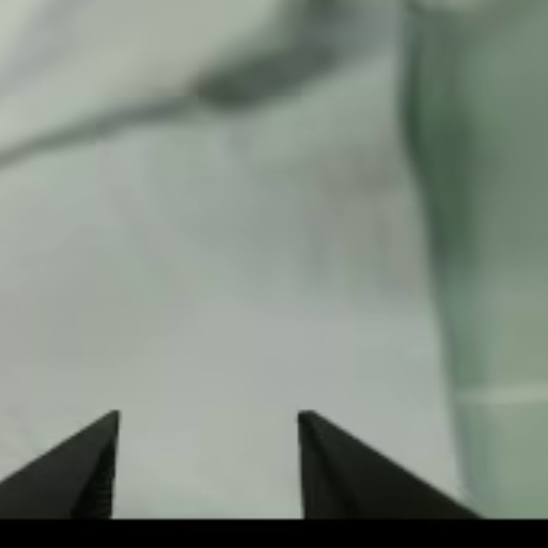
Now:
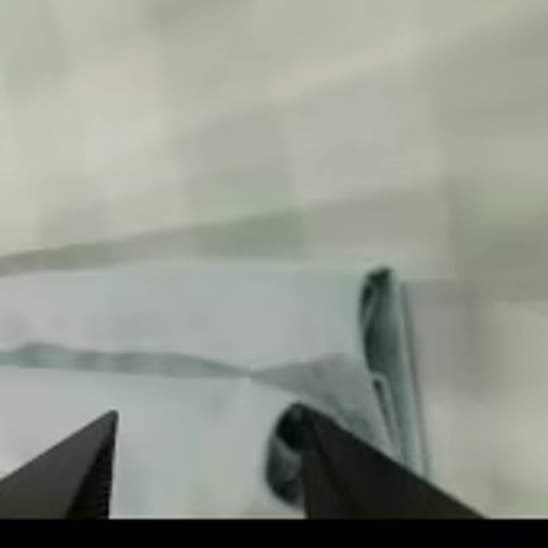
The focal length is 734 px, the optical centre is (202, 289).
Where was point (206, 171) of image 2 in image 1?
out of view
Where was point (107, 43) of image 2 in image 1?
out of view
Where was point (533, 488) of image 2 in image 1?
out of view
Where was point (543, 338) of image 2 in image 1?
out of view
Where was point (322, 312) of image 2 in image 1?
out of view
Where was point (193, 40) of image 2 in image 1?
out of view
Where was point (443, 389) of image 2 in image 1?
out of view
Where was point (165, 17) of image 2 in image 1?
out of view
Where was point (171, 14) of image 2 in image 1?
out of view
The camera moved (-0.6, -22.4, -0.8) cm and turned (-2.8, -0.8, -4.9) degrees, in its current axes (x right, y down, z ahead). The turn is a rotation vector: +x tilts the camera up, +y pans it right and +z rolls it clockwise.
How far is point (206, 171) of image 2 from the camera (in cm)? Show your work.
In image 1: out of view, so can't triangulate
Depth by eye ≈ 20.9 cm
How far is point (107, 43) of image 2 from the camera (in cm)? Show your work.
In image 1: out of view, so can't triangulate
Depth by eye ≈ 22.4 cm
